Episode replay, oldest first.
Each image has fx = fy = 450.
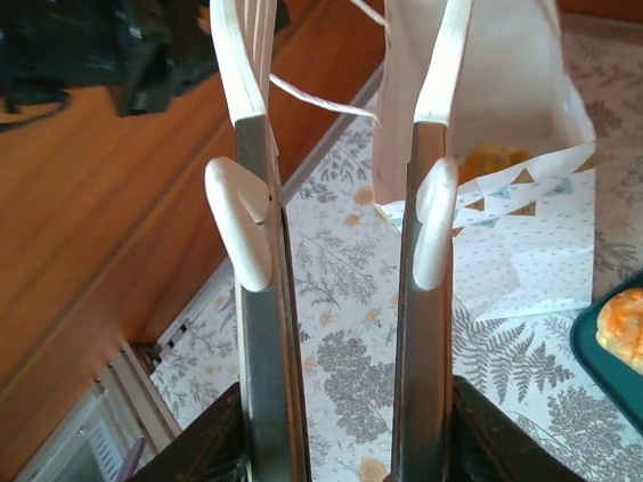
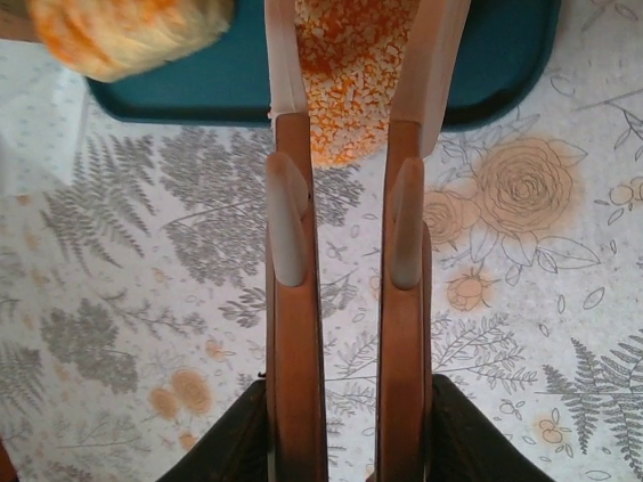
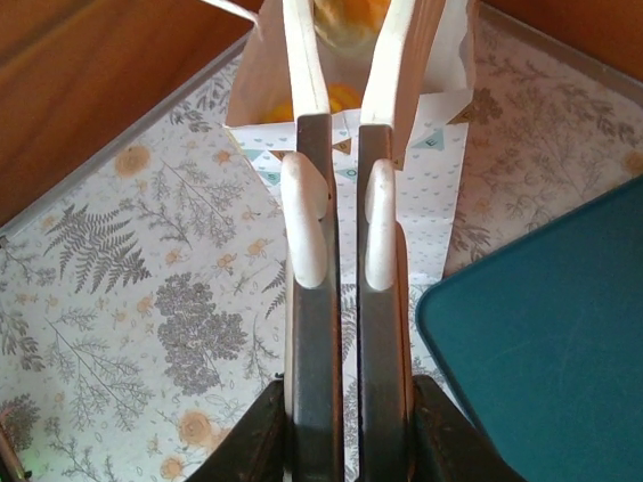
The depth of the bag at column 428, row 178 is 24.5 centimeters.
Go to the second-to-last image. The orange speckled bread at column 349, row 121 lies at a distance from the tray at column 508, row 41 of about 7.6 centimeters.
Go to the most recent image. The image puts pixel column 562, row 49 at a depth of 51.2 centimeters.
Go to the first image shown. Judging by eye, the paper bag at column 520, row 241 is 28.5 centimeters from the camera.
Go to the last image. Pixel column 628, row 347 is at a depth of 35.9 centimeters.
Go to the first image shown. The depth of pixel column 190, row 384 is 60.2 centimeters.
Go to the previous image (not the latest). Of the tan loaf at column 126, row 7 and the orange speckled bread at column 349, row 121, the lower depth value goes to the orange speckled bread.
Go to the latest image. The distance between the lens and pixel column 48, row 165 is 59.6 centimeters.
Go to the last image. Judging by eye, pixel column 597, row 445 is 33.6 centimeters from the camera.
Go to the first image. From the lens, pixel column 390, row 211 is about 24.0 centimeters away.
